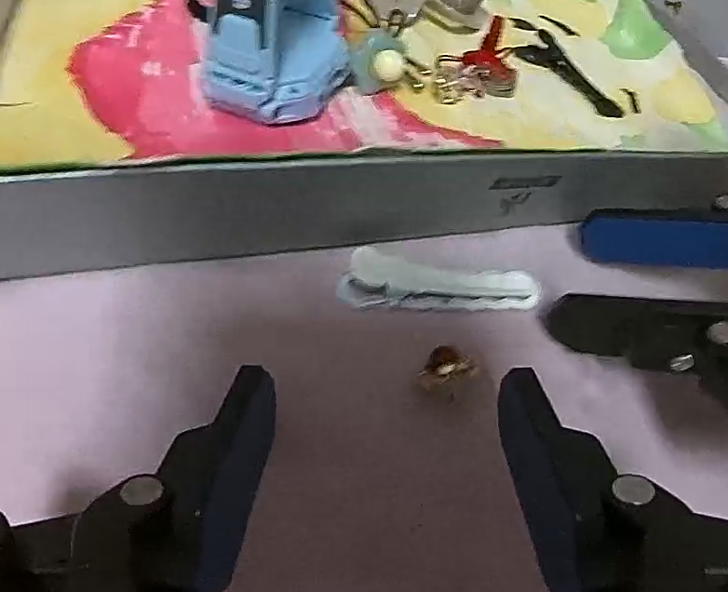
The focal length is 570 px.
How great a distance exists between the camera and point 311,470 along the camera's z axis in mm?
122

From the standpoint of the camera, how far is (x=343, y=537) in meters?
0.114

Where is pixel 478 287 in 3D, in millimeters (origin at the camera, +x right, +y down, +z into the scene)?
(32, -2, 159)

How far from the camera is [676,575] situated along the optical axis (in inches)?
2.30

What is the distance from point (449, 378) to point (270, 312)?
4.7 centimetres

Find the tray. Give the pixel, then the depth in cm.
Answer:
[229,213], 13.1 cm

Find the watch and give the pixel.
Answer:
(276, 55)

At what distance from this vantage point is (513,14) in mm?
286

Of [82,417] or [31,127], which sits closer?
[82,417]

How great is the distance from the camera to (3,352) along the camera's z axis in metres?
0.119

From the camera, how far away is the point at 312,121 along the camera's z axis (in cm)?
18.2

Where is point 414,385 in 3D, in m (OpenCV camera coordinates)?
(0.012, 0.022, 0.140)

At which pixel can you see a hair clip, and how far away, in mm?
(438,289), 153 mm

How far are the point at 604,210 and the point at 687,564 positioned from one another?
0.128 metres

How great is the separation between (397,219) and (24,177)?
0.311 feet

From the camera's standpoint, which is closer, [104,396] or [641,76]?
[104,396]

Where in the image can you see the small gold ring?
(445,369)

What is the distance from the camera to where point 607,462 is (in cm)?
8.4

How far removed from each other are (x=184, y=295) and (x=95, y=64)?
4.19 inches

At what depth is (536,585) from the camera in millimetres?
114
